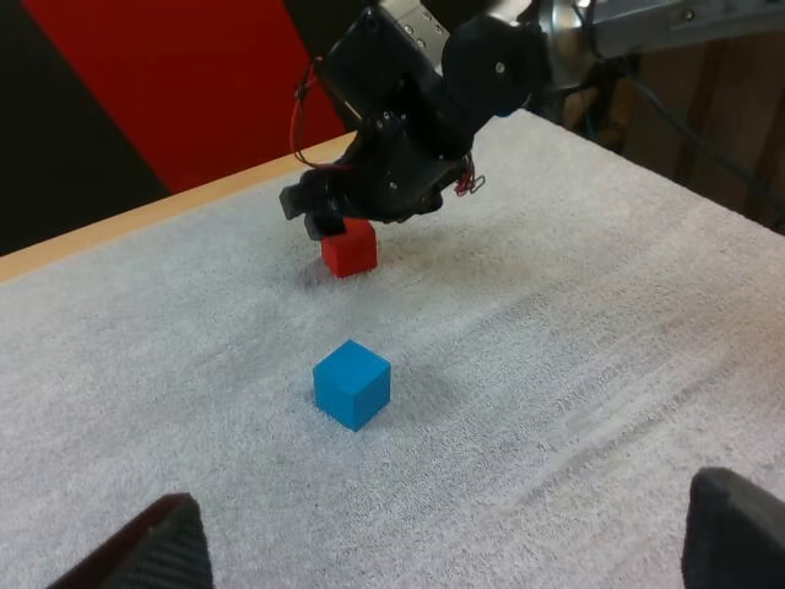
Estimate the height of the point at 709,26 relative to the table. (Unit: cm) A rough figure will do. 26
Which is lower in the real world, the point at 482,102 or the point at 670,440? point at 670,440
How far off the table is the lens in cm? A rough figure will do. 40
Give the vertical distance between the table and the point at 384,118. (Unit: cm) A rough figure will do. 18
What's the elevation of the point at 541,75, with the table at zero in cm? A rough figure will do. 23
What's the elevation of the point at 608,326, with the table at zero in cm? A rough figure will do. 0
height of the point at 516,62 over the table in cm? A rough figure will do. 24
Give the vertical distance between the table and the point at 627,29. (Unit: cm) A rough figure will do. 26
